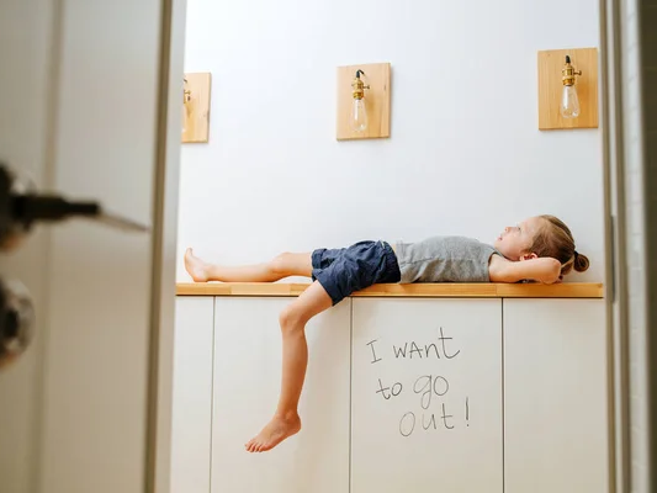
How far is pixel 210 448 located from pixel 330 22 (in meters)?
1.56

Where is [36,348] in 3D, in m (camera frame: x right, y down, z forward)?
(-0.24, 0.08, 0.58)

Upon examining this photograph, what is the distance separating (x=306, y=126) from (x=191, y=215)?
54 cm

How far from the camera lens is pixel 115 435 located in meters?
0.75

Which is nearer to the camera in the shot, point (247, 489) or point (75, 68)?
point (75, 68)

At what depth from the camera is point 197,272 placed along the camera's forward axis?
7.90ft

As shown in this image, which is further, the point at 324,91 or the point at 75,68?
the point at 324,91

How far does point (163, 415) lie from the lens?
886 millimetres

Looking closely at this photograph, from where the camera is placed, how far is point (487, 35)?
244 cm

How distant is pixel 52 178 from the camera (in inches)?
23.8

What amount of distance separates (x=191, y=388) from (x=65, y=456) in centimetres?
152

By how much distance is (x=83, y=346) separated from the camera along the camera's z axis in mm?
667

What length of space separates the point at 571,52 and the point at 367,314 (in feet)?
3.79

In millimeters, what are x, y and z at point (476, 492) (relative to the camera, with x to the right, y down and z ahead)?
(406, 675, 1912)

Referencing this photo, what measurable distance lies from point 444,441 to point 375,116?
115cm

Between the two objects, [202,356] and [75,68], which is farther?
[202,356]

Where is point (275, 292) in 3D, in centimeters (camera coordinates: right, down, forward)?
(-16, 14, 210)

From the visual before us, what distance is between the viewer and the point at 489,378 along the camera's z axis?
76.5 inches

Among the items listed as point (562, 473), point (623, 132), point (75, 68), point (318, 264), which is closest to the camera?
point (75, 68)

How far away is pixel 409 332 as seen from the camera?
200cm

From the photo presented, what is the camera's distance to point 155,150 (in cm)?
88

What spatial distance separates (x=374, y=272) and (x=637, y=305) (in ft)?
3.90

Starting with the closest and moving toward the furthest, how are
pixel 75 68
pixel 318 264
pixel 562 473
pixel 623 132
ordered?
1. pixel 75 68
2. pixel 623 132
3. pixel 562 473
4. pixel 318 264
